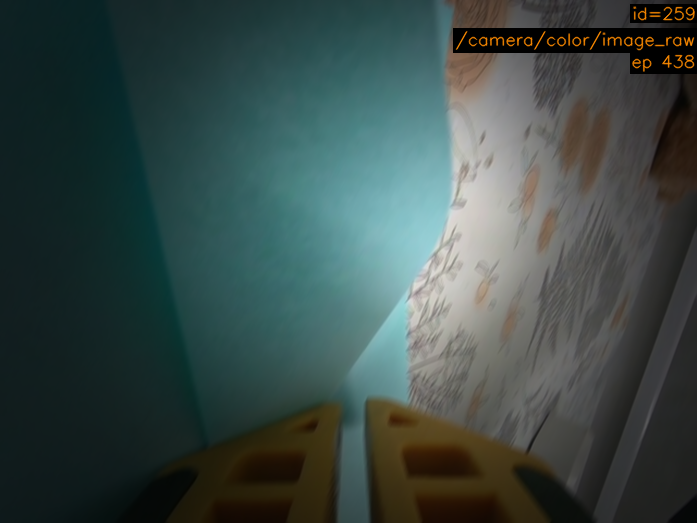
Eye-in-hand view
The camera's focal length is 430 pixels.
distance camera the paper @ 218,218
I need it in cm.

6.0

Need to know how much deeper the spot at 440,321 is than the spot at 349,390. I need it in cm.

3.1

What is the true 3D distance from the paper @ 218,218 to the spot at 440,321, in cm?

8.4

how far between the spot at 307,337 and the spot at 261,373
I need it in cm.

1.0

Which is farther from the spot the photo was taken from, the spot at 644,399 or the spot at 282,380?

spot at 644,399

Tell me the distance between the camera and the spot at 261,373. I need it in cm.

7.4

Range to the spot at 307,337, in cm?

7.9

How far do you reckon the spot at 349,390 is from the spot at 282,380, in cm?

2.2

